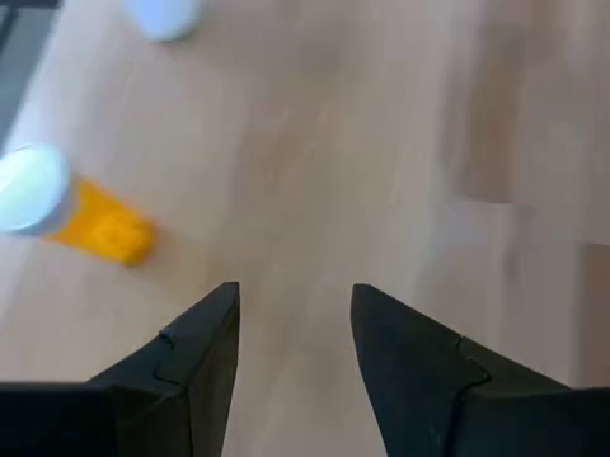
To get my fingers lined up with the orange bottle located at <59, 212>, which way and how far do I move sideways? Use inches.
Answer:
Left 2.6 inches.
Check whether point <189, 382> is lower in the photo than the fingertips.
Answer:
Yes.
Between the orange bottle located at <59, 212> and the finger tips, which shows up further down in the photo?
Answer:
The finger tips.
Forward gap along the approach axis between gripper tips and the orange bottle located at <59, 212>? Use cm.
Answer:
1.0 centimeters.
